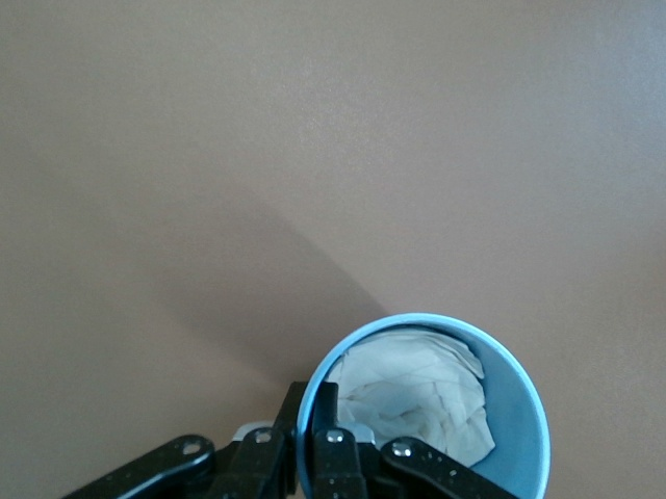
Please report the distance between the lens and the spot at pixel (253, 227). Tell me briefly.
Estimated at 8.7 inches.
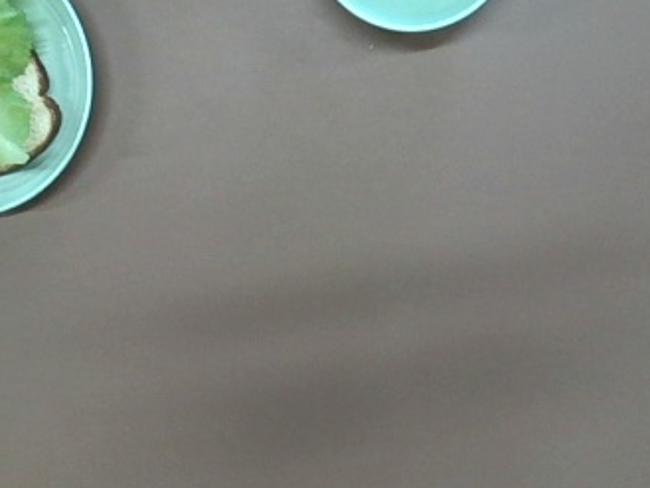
Please report the distance between the lens and the spot at pixel (607, 463). Tell me briefly.
Estimated at 22.8 inches.
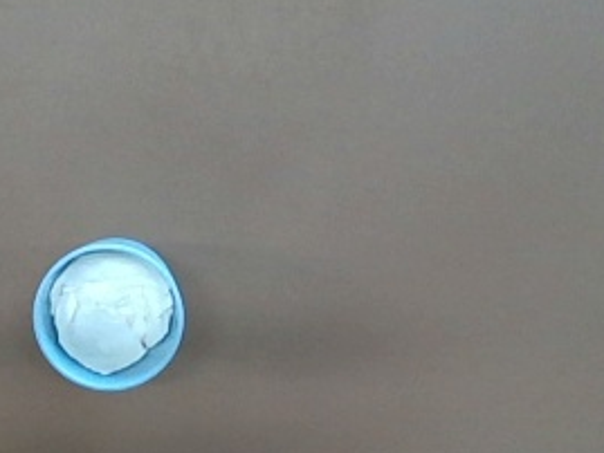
Please report the distance between the lens and the spot at pixel (167, 339). Tell me briefly.
Estimated at 18.8 inches.
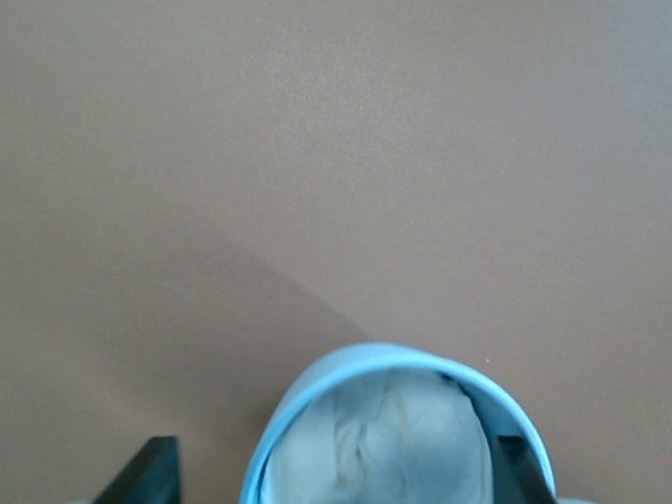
Please report the distance between the lens and the spot at pixel (654, 407). Tell me briefly.
Estimated at 9.1 inches.
